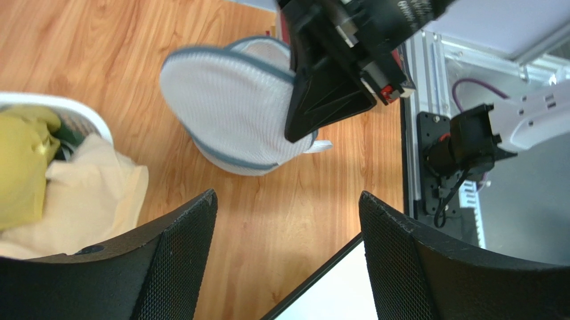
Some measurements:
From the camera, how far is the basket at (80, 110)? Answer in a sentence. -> The camera is 33.6 centimeters from the basket at (80, 110).
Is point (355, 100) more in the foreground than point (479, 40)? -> yes
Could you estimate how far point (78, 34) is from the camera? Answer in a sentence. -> The depth is 45.9 centimeters.
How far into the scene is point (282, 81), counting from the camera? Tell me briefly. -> Roughly 21.2 centimeters from the viewpoint.
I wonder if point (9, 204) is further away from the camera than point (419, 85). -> no
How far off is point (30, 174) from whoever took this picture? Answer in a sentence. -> It's roughly 29.8 centimeters from the lens.
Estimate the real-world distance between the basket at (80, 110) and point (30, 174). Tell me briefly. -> Straight line: 8.6 centimeters.
